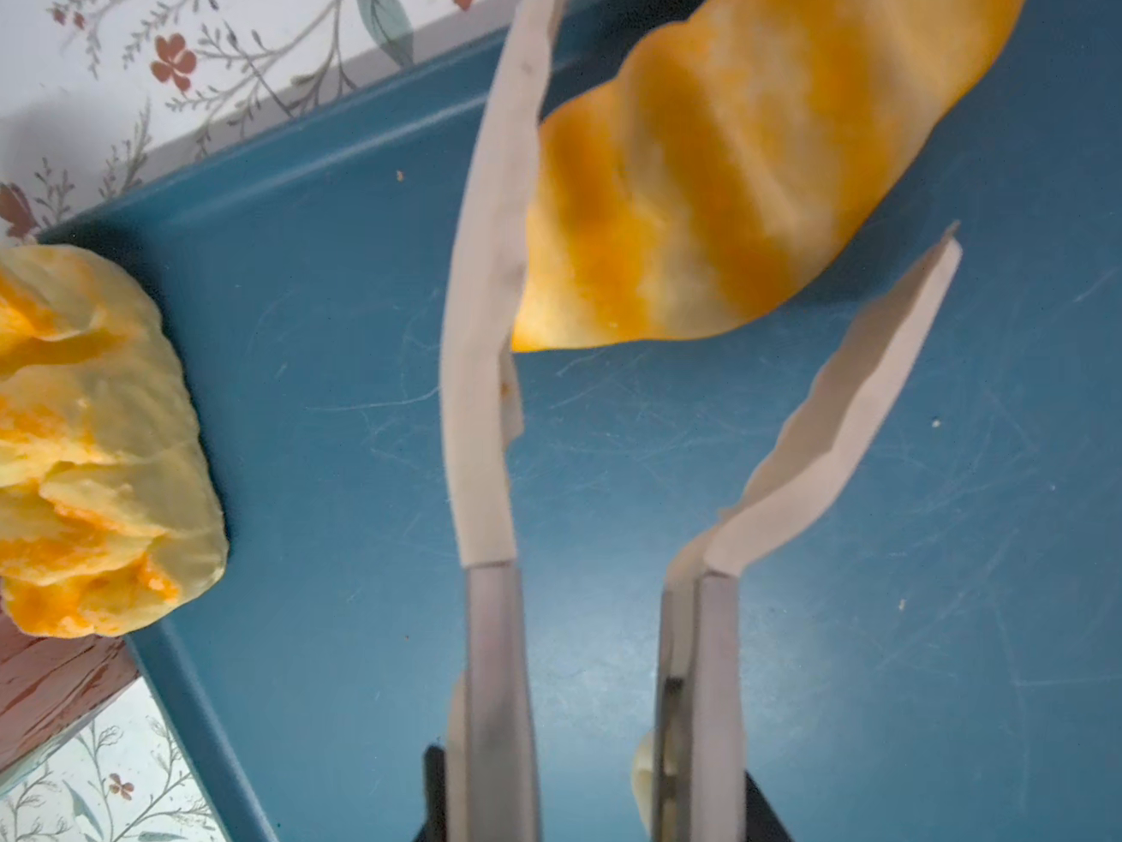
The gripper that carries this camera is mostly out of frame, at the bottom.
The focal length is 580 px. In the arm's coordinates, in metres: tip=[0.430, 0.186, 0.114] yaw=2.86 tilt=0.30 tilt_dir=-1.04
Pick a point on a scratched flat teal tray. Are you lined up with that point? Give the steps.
Scratched flat teal tray: at (1036, 596)
Spot straight below the gripper: (662, 574)
Error right in the picture ≈ 0.103 m
Error up in the picture ≈ 0.002 m
Picture right, in the arm's axes = (cos(yaw), sin(yaw)) = (cos(2.86), sin(2.86)) = (-0.961, 0.278)
Picture up, in the arm's axes = (-sin(yaw), cos(yaw)) = (-0.278, -0.961)
Move = error right · picture right + error up · picture up = 0.103 · (-0.961, 0.278) + 0.002 · (-0.278, -0.961) = (-0.100, 0.027) m
Target = tip + move = (0.430, 0.186) + (-0.100, 0.027) = (0.330, 0.213) m
Distance to move = √((-0.100)² + 0.027²) = 0.104 m
Lined up (within 0.02 m)? 0.104 ≥ 0.02, so no
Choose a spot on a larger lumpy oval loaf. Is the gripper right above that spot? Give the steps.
Larger lumpy oval loaf: at (66, 436)
Spot straight below the gripper: (662, 574)
Error right in the picture ≈ -0.158 m
Error up in the picture ≈ 0.043 m
Picture right, in the arm's axes = (cos(yaw), sin(yaw)) = (cos(2.86), sin(2.86)) = (-0.961, 0.278)
Picture up, in the arm's axes = (-sin(yaw), cos(yaw)) = (-0.278, -0.961)
Move = error right · picture right + error up · picture up = -0.158 · (-0.961, 0.278) + 0.043 · (-0.278, -0.961) = (0.140, -0.085) m
Target = tip + move = (0.430, 0.186) + (0.140, -0.085) = (0.570, 0.101) m
Distance to move = √(0.140² + (-0.085)²) = 0.164 m
Lined up (within 0.02 m)? 0.164 ≥ 0.02, so no
